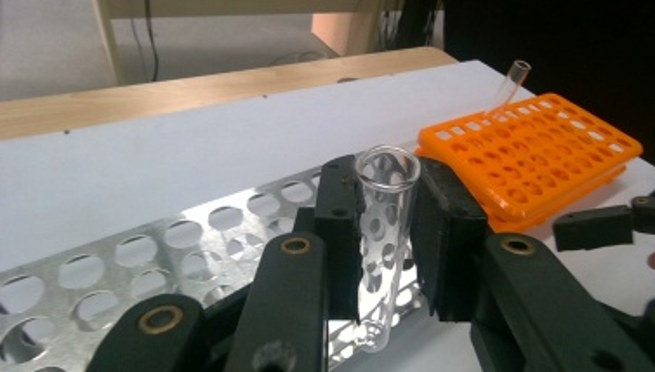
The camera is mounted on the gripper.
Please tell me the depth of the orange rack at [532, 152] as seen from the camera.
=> 35.7 centimeters.
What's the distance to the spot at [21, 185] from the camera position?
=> Its depth is about 30.4 centimeters.
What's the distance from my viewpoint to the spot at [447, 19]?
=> 144.8 centimeters, roughly.
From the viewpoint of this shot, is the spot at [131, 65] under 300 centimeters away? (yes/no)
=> yes
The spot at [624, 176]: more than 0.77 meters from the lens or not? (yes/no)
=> no
